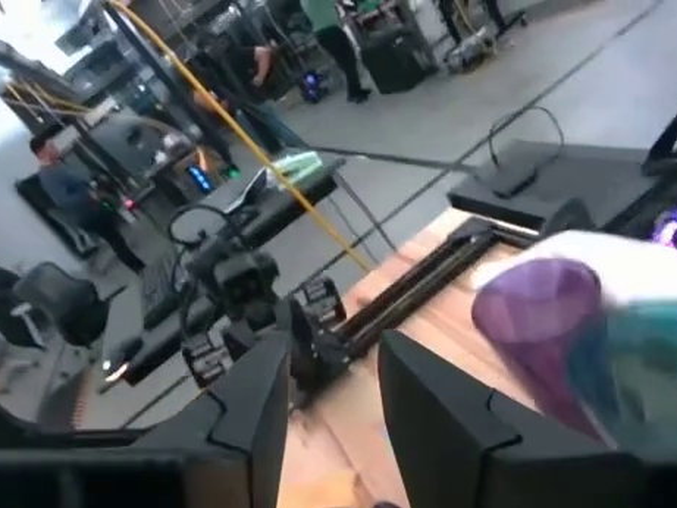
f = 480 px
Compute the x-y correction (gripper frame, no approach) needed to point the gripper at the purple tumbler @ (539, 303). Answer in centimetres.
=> Right: 17.8 centimeters; down: 9.8 centimeters
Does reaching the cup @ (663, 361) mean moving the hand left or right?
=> Right
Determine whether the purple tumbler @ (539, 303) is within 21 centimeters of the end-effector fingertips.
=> No
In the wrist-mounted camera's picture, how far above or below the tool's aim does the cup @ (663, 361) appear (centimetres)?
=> Down: 8.9 centimeters
